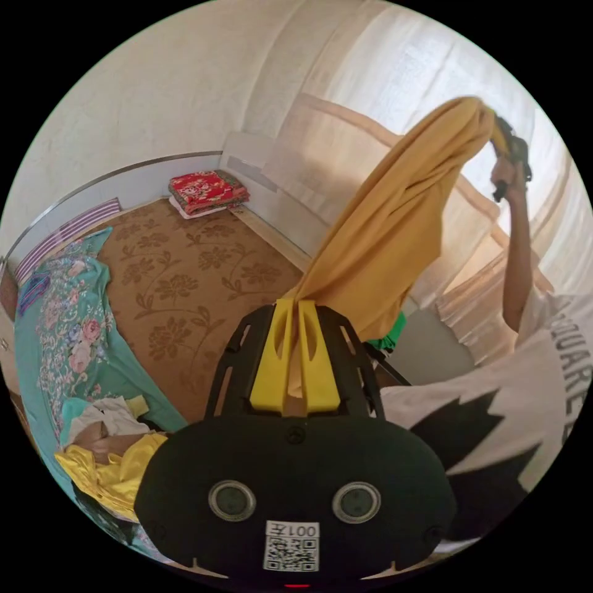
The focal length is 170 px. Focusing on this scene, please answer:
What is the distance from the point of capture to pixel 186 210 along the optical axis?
1102mm

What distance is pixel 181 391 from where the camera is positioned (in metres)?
0.648

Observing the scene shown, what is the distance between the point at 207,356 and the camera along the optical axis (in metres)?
0.789

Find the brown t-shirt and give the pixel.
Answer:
[395, 217]

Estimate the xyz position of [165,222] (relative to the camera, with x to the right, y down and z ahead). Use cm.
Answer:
(-112.6, -67.9, 113.1)

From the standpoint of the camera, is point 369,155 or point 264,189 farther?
point 264,189

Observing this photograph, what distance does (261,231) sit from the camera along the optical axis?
1.417 meters

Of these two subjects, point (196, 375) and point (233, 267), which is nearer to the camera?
point (196, 375)

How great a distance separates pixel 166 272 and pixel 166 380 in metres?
0.667

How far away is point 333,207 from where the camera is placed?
1.012 metres

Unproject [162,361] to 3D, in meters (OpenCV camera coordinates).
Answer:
(-0.674, 0.289, 0.681)

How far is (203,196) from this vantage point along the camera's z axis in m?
1.167

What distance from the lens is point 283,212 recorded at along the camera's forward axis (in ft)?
4.132

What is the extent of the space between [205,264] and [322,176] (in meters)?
0.967

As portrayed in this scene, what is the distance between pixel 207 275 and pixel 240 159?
3.962 feet

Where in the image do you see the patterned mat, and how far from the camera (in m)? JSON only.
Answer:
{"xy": [191, 285], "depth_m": 0.952}

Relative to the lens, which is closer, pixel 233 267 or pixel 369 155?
pixel 369 155

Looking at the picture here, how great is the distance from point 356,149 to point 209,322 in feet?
4.254

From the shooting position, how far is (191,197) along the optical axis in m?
1.108
